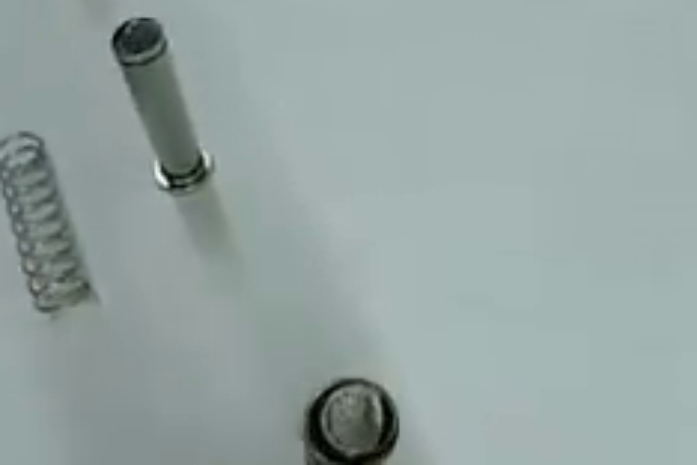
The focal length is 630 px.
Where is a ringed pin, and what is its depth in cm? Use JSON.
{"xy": [347, 427], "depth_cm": 14.7}
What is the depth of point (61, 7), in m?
0.21
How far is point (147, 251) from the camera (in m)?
0.17
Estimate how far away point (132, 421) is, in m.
0.15
